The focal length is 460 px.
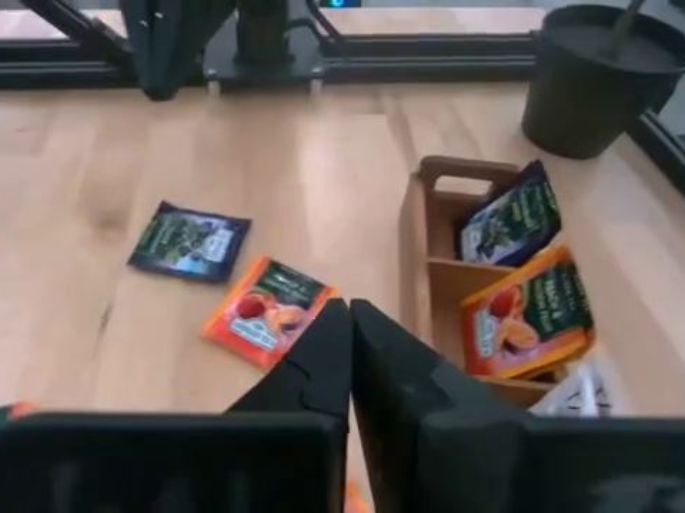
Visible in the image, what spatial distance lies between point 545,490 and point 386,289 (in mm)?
299

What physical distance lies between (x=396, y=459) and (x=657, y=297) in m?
0.364

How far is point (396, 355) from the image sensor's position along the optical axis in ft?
0.264

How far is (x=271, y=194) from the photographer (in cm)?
39.1

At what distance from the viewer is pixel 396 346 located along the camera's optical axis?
84 mm

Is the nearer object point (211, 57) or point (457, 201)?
point (457, 201)

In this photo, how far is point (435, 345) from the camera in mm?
306

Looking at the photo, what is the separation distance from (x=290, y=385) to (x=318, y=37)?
1.725ft

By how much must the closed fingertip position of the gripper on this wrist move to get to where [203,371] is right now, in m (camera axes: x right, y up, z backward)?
(-0.088, -0.054, -0.174)

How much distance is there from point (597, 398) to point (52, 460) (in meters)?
0.229

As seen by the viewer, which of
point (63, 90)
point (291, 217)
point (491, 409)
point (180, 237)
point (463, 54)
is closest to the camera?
point (491, 409)

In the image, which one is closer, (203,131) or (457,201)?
(457,201)

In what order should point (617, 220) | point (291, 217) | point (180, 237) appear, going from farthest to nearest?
point (617, 220) → point (291, 217) → point (180, 237)

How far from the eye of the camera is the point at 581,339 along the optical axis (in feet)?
0.780

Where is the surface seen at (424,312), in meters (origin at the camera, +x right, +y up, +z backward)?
(0.046, -0.032, -0.270)

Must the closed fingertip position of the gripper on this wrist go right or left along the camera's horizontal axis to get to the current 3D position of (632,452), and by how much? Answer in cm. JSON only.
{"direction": "right", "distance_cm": 2.1}

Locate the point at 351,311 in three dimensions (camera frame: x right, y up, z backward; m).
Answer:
(0.002, -0.012, -0.104)

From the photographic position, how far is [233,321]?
30.3cm

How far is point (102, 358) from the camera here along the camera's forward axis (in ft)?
0.919

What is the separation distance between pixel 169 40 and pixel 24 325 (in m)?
0.220

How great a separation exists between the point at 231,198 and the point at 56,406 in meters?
0.199

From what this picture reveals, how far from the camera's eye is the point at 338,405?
0.208 ft

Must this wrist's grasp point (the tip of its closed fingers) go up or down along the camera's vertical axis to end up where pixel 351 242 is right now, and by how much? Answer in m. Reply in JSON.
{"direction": "up", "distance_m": 0.028}

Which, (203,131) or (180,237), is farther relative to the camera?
(203,131)

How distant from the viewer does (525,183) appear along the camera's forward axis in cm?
32.0

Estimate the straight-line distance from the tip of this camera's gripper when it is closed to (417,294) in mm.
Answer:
173

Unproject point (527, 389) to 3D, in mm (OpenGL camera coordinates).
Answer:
(95, -69, -250)
